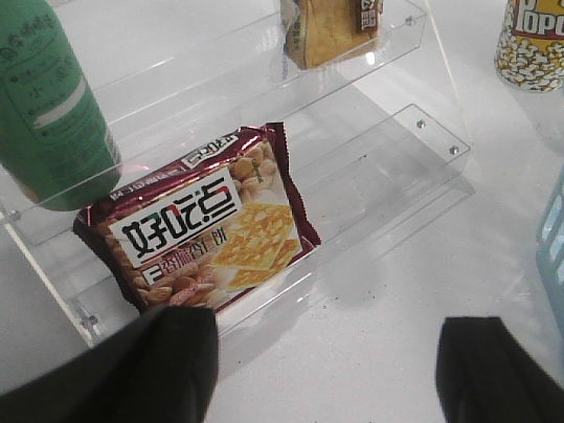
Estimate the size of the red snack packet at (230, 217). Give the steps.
True span: about 13.6 cm
Edges: (115, 276), (293, 185)
Span in pixels = sqrt((293 - 115)^2 + (276 - 185)^2) = 200 px
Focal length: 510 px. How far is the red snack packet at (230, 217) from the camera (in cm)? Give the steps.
Distance = focal length * true span / span in pixels = 510 * 13.6 / 200 = 34.7 cm
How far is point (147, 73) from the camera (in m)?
0.57
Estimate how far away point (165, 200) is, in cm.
31.6
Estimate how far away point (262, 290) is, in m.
0.42
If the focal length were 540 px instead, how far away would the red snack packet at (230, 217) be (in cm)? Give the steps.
Distance = focal length * true span / span in pixels = 540 * 13.6 / 200 = 36.7 cm
